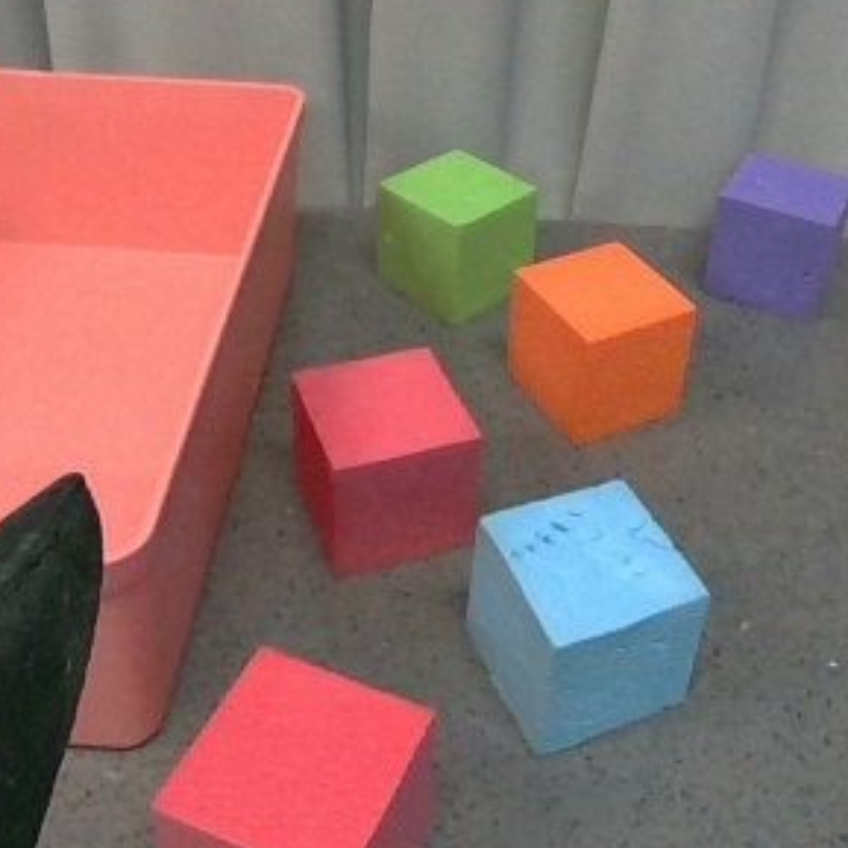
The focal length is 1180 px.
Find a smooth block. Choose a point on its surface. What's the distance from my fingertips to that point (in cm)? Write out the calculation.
Where the fingertips would meet: at (592, 520), depth ≈ 10.2 cm
Smooth block: at (588, 611), depth ≈ 37.9 cm
Forward = object depth − fingertip depth = 37.9 − 10.2 = 27.7 cm
Right of the fingertips ≈ 2.7 cm
Down from the fingertips ≈ 8.0 cm
Total distance = √(forward² + right² + down²) = √(27.7² + 2.7² + 8.0²) = 29.0 cm
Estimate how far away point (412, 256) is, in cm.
61.7
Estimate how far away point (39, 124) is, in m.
0.613
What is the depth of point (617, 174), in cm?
68.9
